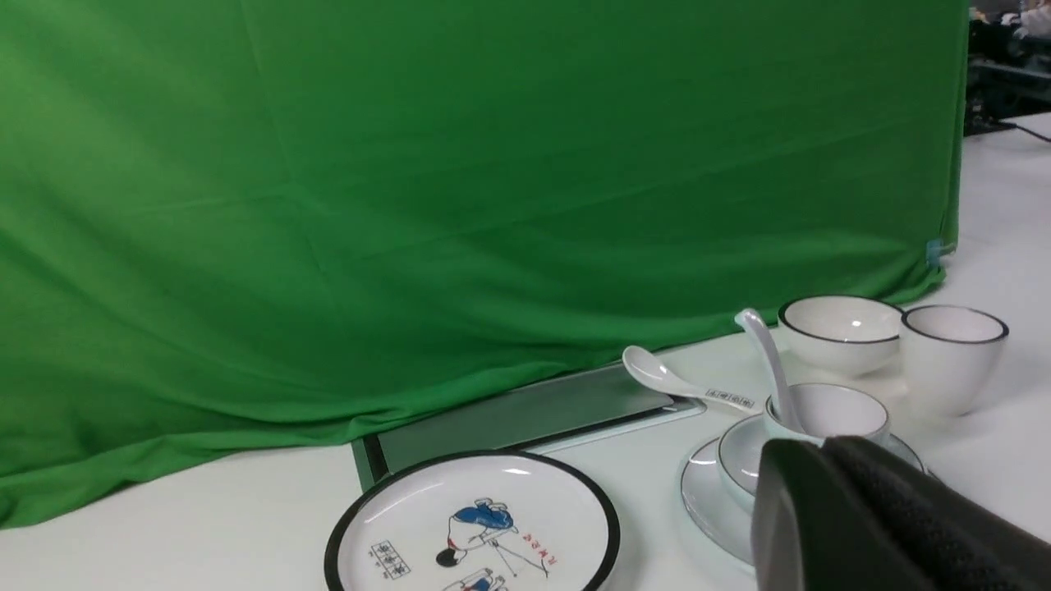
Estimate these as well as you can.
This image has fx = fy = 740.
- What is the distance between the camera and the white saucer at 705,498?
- 51.2 cm
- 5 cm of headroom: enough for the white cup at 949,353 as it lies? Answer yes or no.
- no
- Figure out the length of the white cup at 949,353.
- 9.2 cm
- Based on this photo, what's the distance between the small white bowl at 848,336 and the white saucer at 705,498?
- 28.3 cm
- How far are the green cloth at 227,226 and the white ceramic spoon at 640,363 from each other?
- 36.9 cm
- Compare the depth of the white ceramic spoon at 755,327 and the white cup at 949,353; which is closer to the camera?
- the white ceramic spoon
